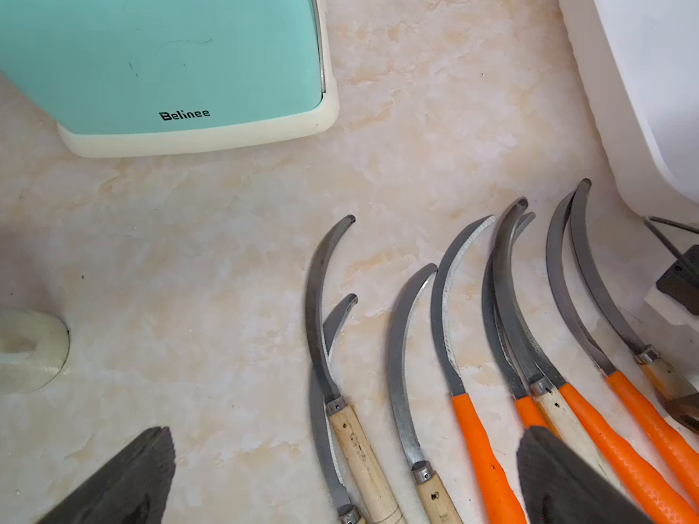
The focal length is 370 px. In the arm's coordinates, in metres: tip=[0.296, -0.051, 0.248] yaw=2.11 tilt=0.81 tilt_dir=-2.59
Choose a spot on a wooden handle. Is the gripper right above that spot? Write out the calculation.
Wooden handle: at (383, 508)
Going straight down, the gripper lands at: (345, 401)
Error right in the picture: about 0.028 m
Error up in the picture: about -0.069 m
Picture right, in the arm's axes = (cos(yaw), sin(yaw)) = (cos(2.11), sin(2.11)) = (-0.513, 0.858)
Picture up, in the arm's axes = (-sin(yaw), cos(yaw)) = (-0.858, -0.513)
Move = error right * picture right + error up * picture up = 0.028 * (-0.513, 0.858) + (-0.069) * (-0.858, -0.513) = (0.045, 0.059) m
Target = tip + move = (0.296, -0.051) + (0.045, 0.059) = (0.341, 0.008) m
Length of the move = sqrt(0.045^2 + 0.059^2) = 0.074 m
Lined up (within 0.02 m)? 0.074 >= 0.02, so no
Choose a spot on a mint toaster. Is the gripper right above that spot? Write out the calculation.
Mint toaster: at (155, 30)
Going straight down, the gripper lands at: (345, 401)
Error right in the picture: about -0.129 m
Error up in the picture: about 0.229 m
Picture right, in the arm's axes = (cos(yaw), sin(yaw)) = (cos(2.11), sin(2.11)) = (-0.513, 0.858)
Picture up, in the arm's axes = (-sin(yaw), cos(yaw)) = (-0.858, -0.513)
Move = error right * picture right + error up * picture up = -0.129 * (-0.513, 0.858) + 0.229 * (-0.858, -0.513) = (-0.130, -0.228) m
Target = tip + move = (0.296, -0.051) + (-0.130, -0.228) = (0.166, -0.279) m
Length of the move = sqrt((-0.130)^2 + (-0.228)^2) = 0.262 m
Lined up (within 0.02 m)? 0.262 >= 0.02, so no
